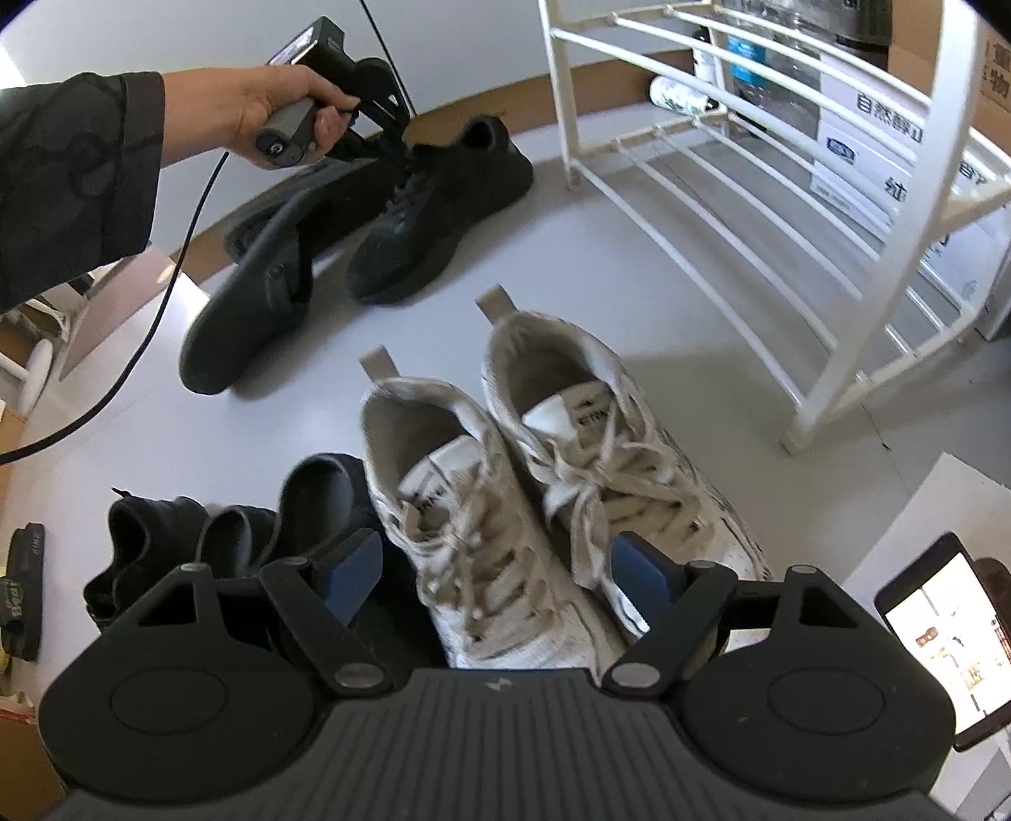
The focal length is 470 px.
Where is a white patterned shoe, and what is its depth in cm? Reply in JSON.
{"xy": [503, 602], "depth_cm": 23.9}
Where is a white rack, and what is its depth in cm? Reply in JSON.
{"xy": [847, 383], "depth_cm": 22.8}
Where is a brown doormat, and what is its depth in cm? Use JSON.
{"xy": [134, 283], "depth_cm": 87.2}
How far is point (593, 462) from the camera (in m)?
0.250
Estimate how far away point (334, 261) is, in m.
0.578
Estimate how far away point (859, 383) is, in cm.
26.2
